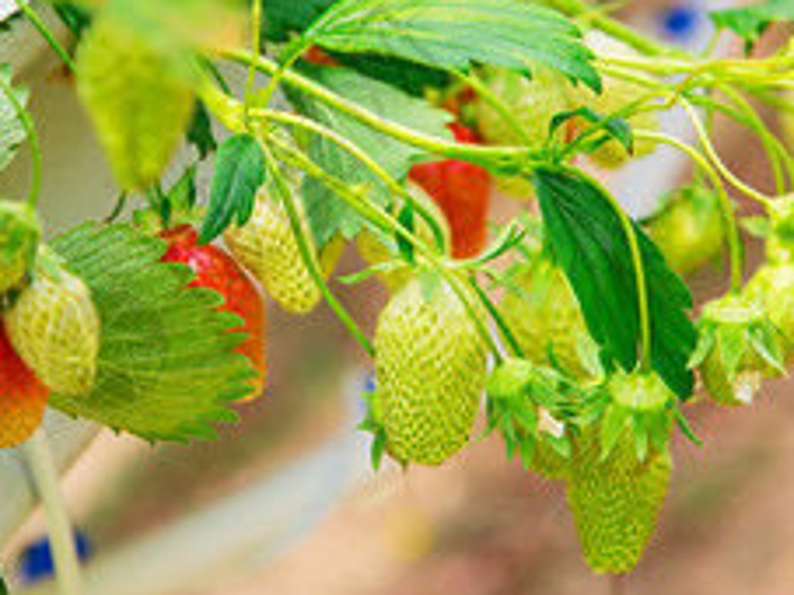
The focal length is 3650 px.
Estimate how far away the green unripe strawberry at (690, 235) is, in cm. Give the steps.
Endpoints: (670, 196), (714, 260)
Real size ~ 1.7 cm
Size in pixels = sqrt((714 - 670)**2 + (260 - 196)**2) = 78 px
Distance = focal length * real size / size in pixels = 3650 * 1.7 / 78 = 79.6 cm
